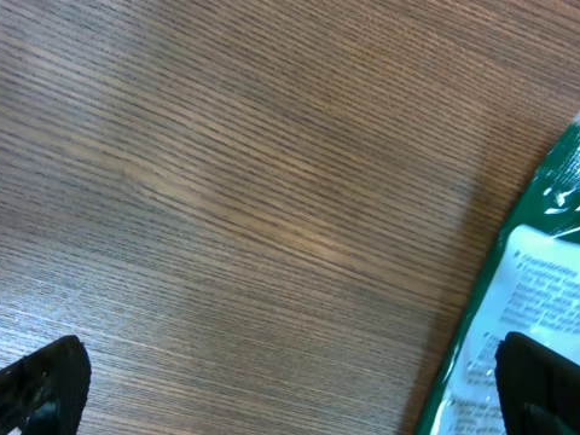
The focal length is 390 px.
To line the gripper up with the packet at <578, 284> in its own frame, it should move 12.7 centimetres right and 3.0 centimetres down.
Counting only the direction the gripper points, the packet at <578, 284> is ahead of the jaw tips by 7.2 centimetres.
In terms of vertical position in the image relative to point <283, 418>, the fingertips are further up.
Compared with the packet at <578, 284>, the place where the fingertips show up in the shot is lower.
